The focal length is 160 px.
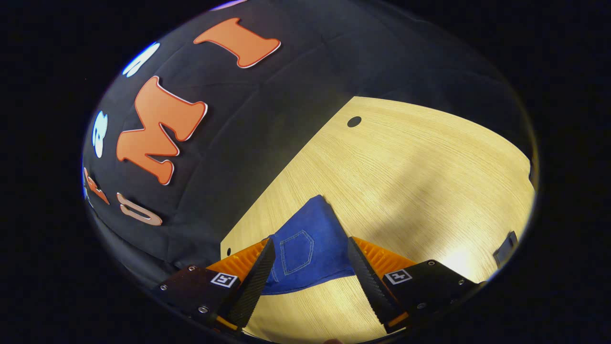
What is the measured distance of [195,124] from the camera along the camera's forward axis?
0.335m

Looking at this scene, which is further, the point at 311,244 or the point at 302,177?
the point at 302,177

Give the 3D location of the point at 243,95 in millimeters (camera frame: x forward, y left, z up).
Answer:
(364, 183, 267)

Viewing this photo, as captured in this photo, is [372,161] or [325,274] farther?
[372,161]

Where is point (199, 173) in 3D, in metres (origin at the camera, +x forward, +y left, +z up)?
(0.420, 0.352, 0.010)

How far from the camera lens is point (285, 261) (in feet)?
0.983

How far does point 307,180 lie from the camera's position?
46.0cm

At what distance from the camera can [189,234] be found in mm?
511

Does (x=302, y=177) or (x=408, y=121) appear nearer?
(x=408, y=121)

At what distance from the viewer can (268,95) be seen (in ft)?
1.313

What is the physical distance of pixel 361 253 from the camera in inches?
4.15

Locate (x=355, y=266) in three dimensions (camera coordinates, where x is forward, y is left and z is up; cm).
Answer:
(10.7, -4.3, -9.0)

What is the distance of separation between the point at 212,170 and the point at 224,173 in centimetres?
4.6

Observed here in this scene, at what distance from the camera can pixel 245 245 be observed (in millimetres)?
509

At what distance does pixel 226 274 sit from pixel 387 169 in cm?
32.8

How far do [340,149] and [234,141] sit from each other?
0.325 metres

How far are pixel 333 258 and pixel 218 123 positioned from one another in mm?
477

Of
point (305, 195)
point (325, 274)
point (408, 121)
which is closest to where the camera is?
point (325, 274)

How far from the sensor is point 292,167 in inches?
21.54

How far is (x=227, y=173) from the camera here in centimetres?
47.6

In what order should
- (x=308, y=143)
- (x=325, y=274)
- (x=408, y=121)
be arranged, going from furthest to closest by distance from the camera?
(x=308, y=143) > (x=408, y=121) > (x=325, y=274)

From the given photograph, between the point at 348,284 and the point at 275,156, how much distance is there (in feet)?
1.597

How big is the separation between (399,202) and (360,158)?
0.165 metres
